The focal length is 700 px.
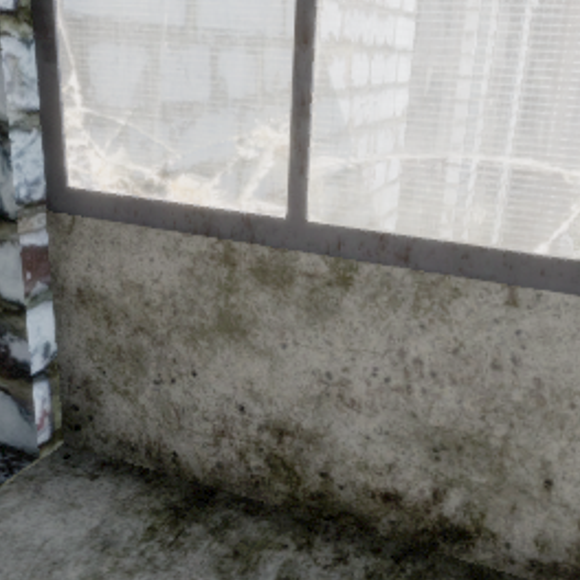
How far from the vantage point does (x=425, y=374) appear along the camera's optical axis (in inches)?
69.7

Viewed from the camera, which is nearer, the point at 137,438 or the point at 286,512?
the point at 286,512

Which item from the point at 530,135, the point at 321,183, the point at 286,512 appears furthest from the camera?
the point at 530,135

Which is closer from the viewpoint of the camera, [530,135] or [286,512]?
[286,512]

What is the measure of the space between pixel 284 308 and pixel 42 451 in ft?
3.24

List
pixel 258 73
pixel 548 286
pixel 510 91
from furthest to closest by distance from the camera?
pixel 510 91
pixel 258 73
pixel 548 286

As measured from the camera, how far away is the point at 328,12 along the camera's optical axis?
153 inches

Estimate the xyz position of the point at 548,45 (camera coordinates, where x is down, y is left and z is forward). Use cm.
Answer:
(-253, -268, 727)

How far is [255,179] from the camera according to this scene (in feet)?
11.1

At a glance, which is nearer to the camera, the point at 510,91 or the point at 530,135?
the point at 530,135

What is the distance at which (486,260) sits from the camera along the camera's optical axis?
1625mm

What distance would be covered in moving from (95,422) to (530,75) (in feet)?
22.0

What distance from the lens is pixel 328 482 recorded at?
1983 millimetres

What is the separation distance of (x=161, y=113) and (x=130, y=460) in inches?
48.3

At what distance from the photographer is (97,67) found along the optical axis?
2.22m

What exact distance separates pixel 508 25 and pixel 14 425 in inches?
466

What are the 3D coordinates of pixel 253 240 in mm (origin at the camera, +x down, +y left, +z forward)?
(-127, 93, 1854)

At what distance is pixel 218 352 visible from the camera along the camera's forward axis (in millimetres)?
2006

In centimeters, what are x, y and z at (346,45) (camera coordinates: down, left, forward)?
(-146, -34, 423)

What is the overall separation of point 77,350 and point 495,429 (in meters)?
1.28

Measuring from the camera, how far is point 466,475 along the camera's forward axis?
180cm

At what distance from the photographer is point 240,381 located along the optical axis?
200 cm

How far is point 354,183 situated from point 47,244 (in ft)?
9.90
